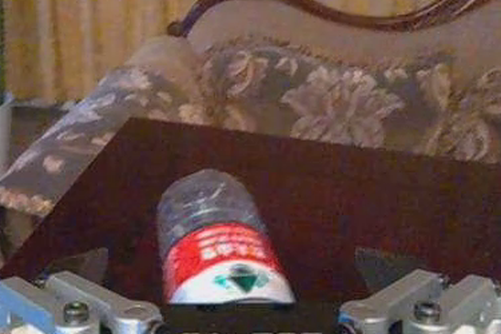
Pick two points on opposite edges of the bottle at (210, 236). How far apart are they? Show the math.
Actual size: about 6.2 cm
Edges: (159, 237), (266, 236)
Size in pixels = sqrt((266 - 159)^2 + (237 - 236)^2) = 107 px
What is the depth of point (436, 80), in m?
1.401
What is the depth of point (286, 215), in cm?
41.5
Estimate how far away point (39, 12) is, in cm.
228.6
